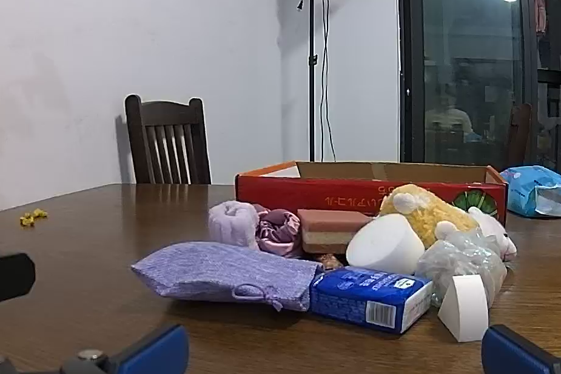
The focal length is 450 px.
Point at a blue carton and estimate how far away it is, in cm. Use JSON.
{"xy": [372, 300], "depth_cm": 28.7}
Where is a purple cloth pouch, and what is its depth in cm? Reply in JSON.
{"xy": [224, 279], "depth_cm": 30.4}
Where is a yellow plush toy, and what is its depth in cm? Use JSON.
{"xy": [427, 209], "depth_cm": 38.3}
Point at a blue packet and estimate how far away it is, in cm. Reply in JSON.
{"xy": [542, 191], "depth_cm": 60.9}
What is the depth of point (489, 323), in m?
0.294
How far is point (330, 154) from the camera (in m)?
2.159
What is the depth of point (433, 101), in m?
2.137
